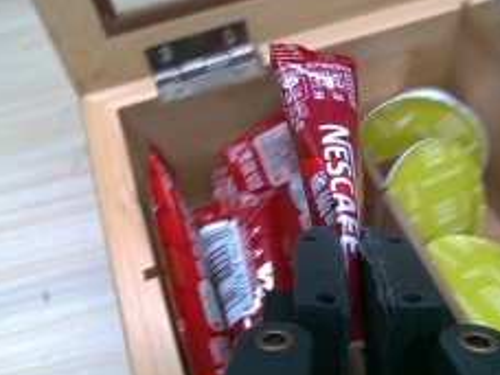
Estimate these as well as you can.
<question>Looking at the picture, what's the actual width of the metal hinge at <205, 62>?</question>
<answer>2.0 centimeters</answer>
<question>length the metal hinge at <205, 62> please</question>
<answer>3.8 centimeters</answer>
